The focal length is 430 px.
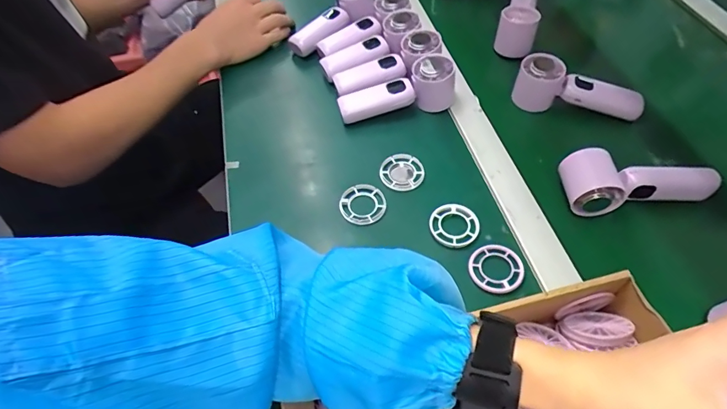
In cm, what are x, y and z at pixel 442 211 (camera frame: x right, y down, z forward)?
(8.8, 0.8, 47.4)

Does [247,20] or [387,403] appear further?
[247,20]

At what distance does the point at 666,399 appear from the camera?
8.00 inches

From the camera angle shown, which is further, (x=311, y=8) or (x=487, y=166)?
(x=311, y=8)

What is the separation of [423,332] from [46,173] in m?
0.451

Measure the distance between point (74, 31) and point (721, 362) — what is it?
25.79 inches

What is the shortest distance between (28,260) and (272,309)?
13.0 centimetres

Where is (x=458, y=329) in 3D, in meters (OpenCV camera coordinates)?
(0.057, 0.075, 0.256)

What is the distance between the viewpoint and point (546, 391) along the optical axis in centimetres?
23.4

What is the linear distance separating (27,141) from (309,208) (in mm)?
298

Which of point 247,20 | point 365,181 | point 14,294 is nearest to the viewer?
point 14,294

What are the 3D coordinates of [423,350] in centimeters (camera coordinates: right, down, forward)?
(3.5, 8.5, 24.8)

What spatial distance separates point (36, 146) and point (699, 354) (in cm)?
56.7

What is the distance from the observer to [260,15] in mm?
637

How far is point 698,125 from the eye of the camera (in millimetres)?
882

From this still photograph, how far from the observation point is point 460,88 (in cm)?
57.3

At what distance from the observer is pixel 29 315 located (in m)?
0.202

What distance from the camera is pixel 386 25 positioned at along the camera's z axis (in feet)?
2.042

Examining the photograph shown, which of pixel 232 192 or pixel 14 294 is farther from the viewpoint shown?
pixel 232 192

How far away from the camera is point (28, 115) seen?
43.6 centimetres

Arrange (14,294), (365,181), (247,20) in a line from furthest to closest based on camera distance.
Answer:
(247,20) > (365,181) > (14,294)

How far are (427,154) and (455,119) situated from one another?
7.2 cm

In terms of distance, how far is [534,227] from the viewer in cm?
46.0
